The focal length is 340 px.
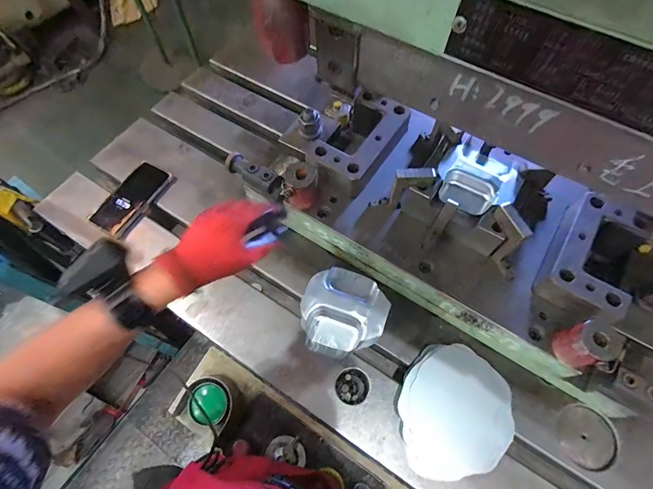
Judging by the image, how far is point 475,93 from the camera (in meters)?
0.277

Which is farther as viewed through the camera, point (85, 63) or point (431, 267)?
point (85, 63)

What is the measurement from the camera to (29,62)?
2116 mm

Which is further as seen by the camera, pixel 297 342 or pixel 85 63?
pixel 85 63

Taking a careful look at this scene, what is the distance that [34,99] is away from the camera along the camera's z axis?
203.8 centimetres

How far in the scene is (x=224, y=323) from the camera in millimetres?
569

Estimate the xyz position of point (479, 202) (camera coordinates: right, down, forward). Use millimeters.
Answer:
(220, -59, 495)

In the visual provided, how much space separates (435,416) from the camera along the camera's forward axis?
0.485m

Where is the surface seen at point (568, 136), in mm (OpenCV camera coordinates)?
(183, -81, 263)

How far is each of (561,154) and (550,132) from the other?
24 mm

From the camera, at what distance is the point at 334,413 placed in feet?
1.648

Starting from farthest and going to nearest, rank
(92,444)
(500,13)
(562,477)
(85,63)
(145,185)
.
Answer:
(85,63) > (92,444) > (145,185) > (562,477) > (500,13)

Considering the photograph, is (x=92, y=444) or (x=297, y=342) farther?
(x=92, y=444)

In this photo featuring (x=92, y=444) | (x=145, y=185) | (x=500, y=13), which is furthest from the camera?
(x=92, y=444)

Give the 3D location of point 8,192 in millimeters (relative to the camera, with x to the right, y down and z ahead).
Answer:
(-614, -98, 663)

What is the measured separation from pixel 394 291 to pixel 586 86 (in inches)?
17.12

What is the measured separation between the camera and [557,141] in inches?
10.70

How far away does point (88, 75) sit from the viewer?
2162mm

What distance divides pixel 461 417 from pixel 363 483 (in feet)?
0.614

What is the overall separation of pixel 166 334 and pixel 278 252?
0.989m

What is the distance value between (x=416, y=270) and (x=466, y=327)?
12.8 cm

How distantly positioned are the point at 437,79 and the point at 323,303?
11.59 inches

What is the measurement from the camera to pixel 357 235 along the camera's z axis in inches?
21.61
